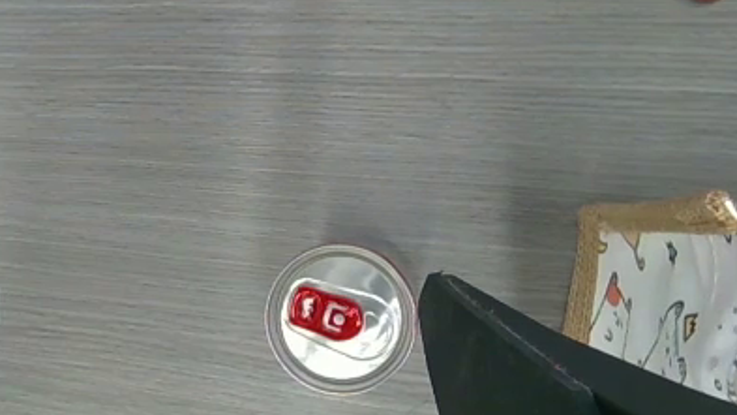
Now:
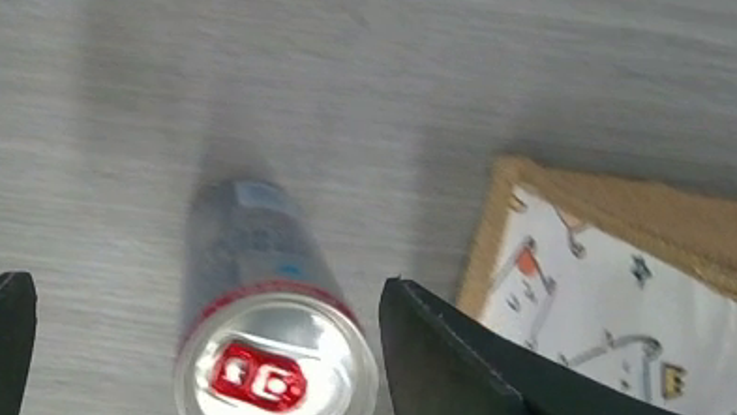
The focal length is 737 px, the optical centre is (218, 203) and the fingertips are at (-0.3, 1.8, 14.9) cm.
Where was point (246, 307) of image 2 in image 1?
[315, 261]
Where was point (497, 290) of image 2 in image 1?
[595, 327]
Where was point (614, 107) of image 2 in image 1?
[690, 160]
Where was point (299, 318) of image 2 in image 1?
[357, 269]
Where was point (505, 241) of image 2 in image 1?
[597, 282]
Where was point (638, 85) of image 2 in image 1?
[711, 139]
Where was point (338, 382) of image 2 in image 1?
[387, 319]
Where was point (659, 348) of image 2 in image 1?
[682, 305]
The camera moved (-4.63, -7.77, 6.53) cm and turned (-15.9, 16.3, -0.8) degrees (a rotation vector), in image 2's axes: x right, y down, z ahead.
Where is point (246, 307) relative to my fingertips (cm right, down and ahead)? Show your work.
Match in image 1: (315, 261)
Lens distortion: small
Corrected for the turn = (315, 261) rotated by (15.9, -16.3, 0.8) degrees = (103, 53)
Disparity in y = 53 − 307 = -254 px
Pixels from centre = 53 − 203 = -150 px
Depth = (focal length × move down − pixels from centre × move ahead) / disparity = (737 × (-7.77) − (-150) × 6.53) / (-254) = (-5726.49 − (-979.5)) / (-254) = -4746.99 / (-254) = 18.7 cm
Right of the camera = (x − centre x) × depth / focal length = (246 − 218) × 18.7 / 737 = 0.7 cm
Down from the camera = (y − centre y) × depth / focal length = (307 − 203) × 18.7 / 737 = 2.6 cm
Offset = (right, down, depth) − fingertips = (0.7, 2.6, 18.7) − (-0.3, 1.8, 14.9) = (1.0, 0.8, 3.8) cm
Between the fingers? no
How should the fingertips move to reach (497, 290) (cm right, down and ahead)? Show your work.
Match in image 1: (595, 327)
Lens distortion: small
Corrected for the turn = (595, 327) rotated by (15.9, -16.3, 0.8) degrees = (356, 121)
Disparity in y = 121 − 290 = -169 px
Pixels from centre = 121 − 203 = -82 px
Depth = (focal length × move down − pixels from centre × move ahead) / disparity = (737 × (-7.77) − (-82) × 6.53) / (-169) = (-5726.49 − (-535.46)) / (-169) = -5191.03 / (-169) = 30.7 cm
Right of the camera = (x − centre x) × depth / focal length = (497 − 218) × 30.7 / 737 = 11.6 cm
Down from the camera = (y − centre y) × depth / focal length = (290 − 203) × 30.7 / 737 = 3.6 cm
Offset = (right, down, depth) − fingertips = (11.6, 3.6, 30.7) − (-0.3, 1.8, 14.9) = (11.9, 1.8, 15.8) cm
Between the fingers? no
